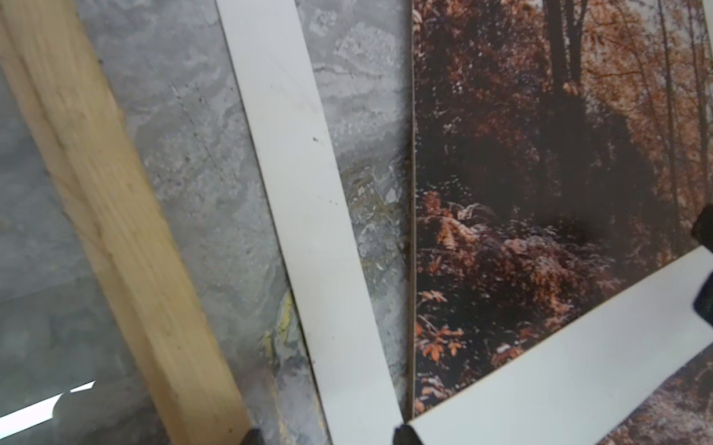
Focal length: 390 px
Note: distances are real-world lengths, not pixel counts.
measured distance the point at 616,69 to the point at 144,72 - 21.3 cm
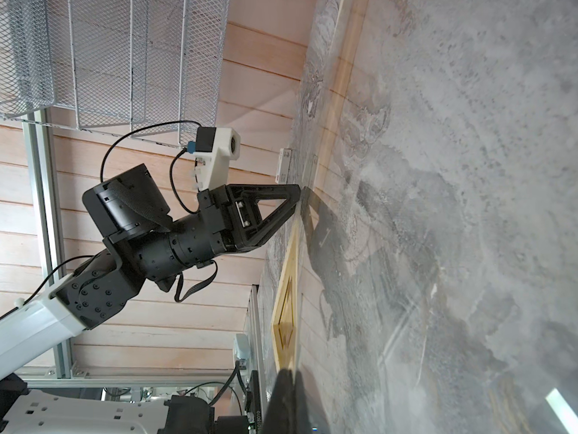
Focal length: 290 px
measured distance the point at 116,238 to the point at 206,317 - 50.0 cm
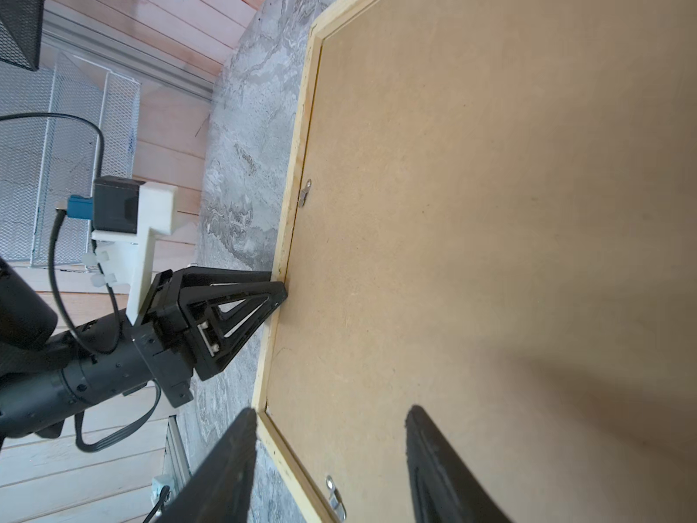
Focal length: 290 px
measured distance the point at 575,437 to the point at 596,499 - 1.5 cm
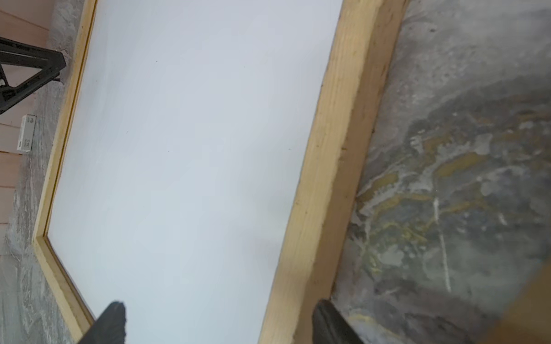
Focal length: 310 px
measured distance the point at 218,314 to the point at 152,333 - 6.1 cm
